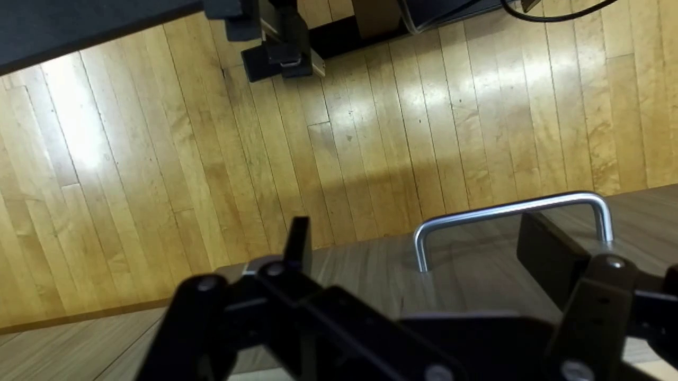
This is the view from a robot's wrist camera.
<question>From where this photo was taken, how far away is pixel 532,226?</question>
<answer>15.1cm</answer>
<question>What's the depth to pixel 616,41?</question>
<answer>86.1cm</answer>
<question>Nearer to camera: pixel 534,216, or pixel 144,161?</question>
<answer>pixel 534,216</answer>
